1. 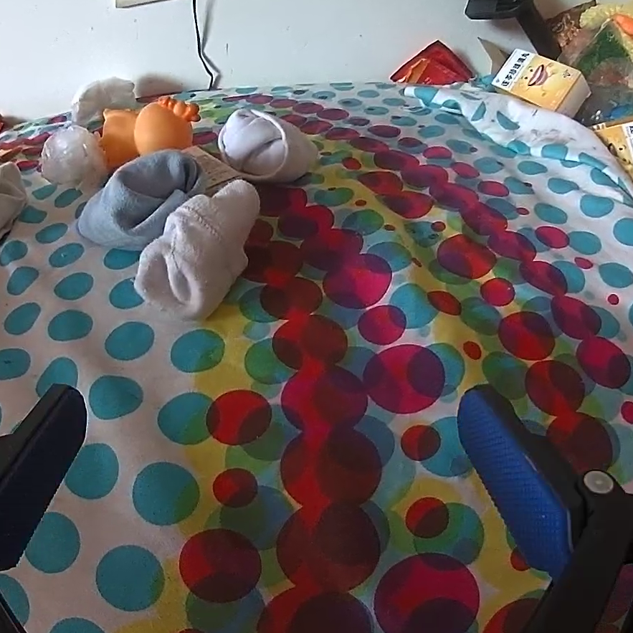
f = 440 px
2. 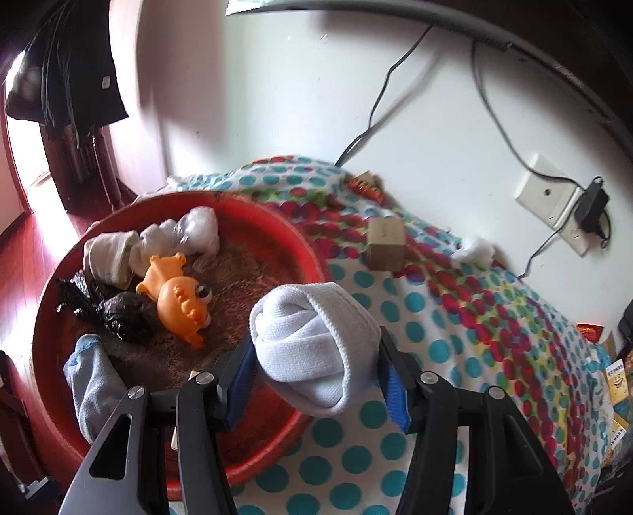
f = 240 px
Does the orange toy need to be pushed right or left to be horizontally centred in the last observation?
right
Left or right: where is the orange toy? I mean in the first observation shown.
left
